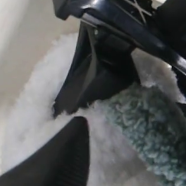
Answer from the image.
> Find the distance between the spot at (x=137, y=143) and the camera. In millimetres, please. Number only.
133
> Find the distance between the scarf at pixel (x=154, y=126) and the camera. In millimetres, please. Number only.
131
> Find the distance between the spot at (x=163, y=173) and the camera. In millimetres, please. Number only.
125
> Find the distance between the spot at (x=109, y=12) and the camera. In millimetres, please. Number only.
132
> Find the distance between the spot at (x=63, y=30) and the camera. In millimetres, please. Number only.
223
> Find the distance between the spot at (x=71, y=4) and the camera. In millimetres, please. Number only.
128
